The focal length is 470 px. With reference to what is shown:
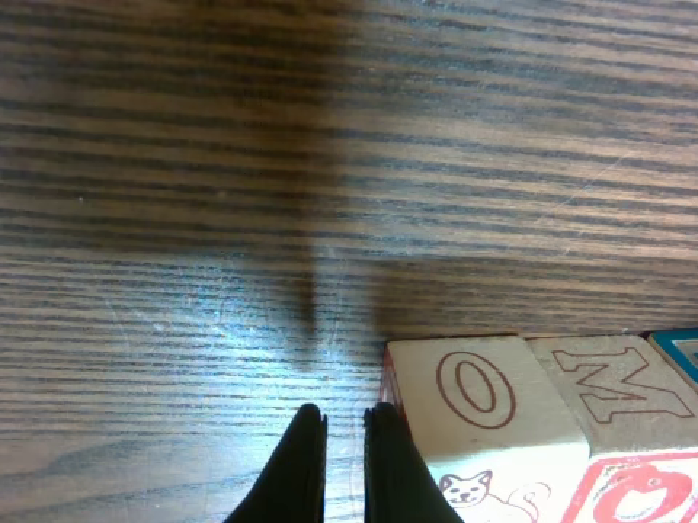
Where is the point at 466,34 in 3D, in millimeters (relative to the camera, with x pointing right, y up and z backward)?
(18, 34, -71)

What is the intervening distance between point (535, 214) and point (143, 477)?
0.369ft

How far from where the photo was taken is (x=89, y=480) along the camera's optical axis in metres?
0.12

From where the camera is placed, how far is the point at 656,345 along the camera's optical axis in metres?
0.11

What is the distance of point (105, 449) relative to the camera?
0.11 metres

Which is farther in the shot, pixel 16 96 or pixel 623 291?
pixel 623 291

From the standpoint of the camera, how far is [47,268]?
84 mm

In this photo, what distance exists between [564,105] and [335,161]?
39mm

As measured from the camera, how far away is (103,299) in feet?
0.29

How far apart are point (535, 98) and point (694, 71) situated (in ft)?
0.09

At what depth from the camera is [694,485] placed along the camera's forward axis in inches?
3.50

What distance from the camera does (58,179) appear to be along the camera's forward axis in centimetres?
7.6

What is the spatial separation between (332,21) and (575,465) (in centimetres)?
8.3

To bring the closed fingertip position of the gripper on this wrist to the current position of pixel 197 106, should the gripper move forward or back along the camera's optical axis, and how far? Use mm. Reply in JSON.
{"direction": "back", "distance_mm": 23}

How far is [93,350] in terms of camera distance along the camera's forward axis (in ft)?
0.31

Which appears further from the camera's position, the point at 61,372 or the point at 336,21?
the point at 61,372

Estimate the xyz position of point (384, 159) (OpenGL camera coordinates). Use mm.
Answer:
(6, 17, -80)

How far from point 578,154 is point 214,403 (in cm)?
9.1

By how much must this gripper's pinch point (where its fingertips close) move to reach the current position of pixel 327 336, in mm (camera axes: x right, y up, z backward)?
(-2, 18, -5)

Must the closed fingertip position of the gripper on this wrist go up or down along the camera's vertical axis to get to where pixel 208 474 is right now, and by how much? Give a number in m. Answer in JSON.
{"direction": "down", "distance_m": 0.021}

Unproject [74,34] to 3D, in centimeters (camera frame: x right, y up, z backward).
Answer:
(-3.9, 3.2, -6.6)

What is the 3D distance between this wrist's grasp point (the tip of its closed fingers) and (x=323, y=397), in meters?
0.01

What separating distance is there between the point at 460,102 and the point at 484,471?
0.06m

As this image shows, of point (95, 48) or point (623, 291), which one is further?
point (623, 291)

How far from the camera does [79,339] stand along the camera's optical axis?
0.09 meters
